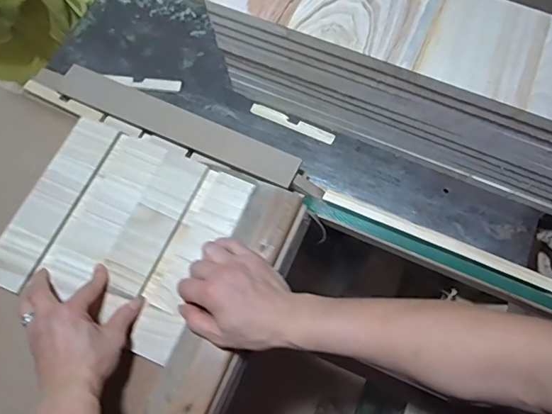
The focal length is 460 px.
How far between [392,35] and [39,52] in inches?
45.12

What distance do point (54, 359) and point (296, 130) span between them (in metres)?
0.444

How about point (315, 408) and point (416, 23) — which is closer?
point (416, 23)

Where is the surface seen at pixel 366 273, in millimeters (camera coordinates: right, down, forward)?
(220, 162, 1097)

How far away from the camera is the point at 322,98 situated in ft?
2.106

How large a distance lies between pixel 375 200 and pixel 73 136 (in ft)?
1.450

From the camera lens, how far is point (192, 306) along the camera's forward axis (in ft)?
1.684

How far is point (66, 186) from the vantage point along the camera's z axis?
2.099 feet

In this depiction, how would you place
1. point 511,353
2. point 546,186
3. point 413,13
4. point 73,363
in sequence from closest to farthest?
point 511,353 < point 73,363 < point 413,13 < point 546,186

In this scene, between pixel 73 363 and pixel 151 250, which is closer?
pixel 73 363

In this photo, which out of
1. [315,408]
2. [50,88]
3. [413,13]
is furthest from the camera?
[315,408]

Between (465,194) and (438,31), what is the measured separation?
0.840 ft

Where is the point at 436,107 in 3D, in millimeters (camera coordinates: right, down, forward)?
(194, -120, 542)

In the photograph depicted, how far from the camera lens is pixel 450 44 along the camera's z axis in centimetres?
51.1

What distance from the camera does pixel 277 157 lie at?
62.4 cm

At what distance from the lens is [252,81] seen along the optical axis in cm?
68.4

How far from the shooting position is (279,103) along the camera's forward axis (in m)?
0.705

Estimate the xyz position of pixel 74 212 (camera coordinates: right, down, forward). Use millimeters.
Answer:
(-271, 7, 631)

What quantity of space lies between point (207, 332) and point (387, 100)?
13.87 inches

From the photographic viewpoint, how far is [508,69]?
49.3cm

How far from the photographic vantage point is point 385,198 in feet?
2.185

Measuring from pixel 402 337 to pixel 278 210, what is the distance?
8.60 inches

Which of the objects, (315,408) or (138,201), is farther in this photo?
(315,408)
